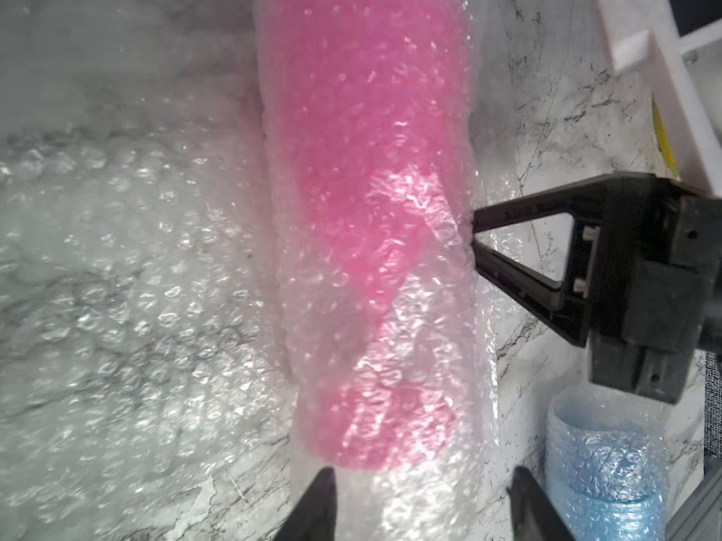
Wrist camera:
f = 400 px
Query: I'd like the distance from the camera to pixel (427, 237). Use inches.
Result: 5.9
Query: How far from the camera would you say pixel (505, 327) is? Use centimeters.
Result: 28.9
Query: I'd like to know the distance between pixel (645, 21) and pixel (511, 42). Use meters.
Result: 0.162
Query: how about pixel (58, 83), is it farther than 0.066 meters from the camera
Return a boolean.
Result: true
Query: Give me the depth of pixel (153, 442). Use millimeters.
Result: 193
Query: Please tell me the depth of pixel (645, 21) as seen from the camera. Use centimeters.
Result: 11.5
